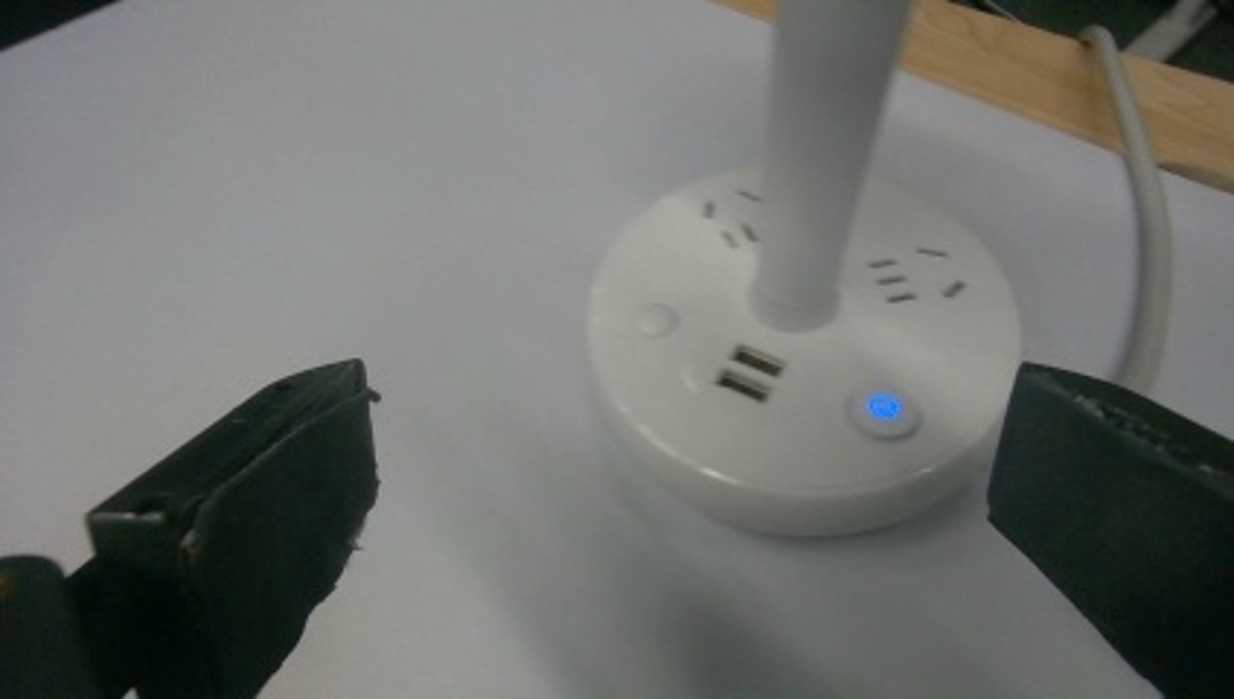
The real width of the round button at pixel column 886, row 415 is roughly 15 millimetres.
